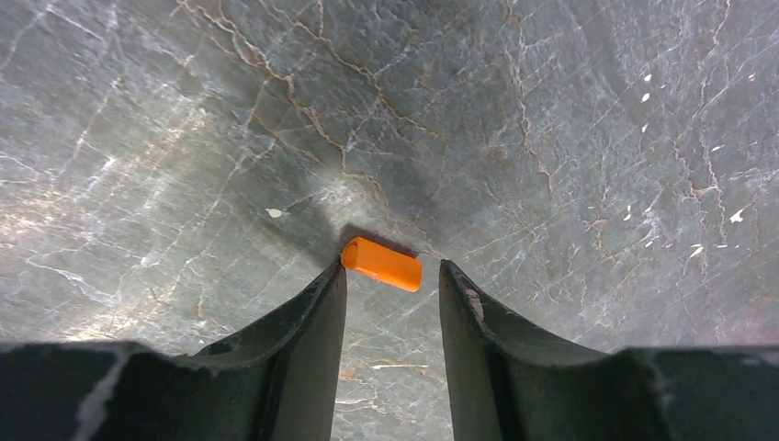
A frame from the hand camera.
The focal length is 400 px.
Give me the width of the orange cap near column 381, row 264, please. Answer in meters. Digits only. 0.012
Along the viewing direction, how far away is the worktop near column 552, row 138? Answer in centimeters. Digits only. 13.8
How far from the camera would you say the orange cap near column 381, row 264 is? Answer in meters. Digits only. 0.146
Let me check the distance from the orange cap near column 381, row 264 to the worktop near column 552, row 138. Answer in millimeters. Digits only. 75
